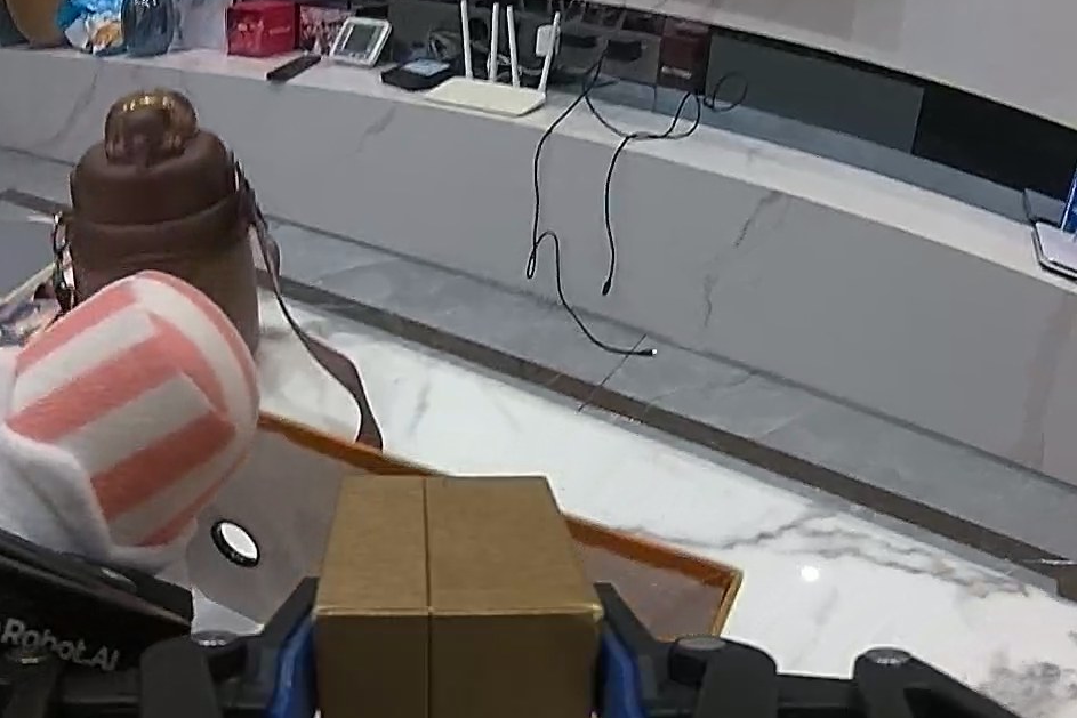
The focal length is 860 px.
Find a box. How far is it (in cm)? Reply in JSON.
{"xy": [458, 610], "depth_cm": 11.2}
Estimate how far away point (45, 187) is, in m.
1.911
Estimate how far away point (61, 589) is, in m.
0.113
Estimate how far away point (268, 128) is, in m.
1.629
